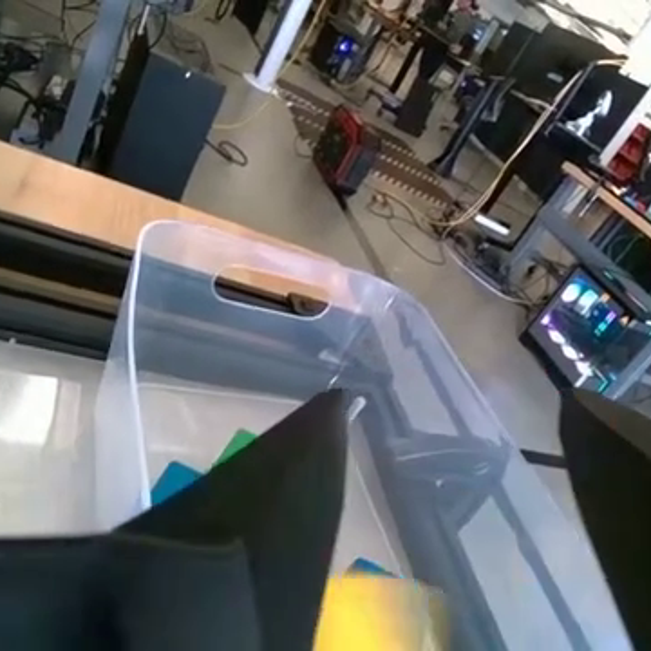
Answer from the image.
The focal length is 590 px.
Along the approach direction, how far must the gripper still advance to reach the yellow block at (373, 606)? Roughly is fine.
6 cm
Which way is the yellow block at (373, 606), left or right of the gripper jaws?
left
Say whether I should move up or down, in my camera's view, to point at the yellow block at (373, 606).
down
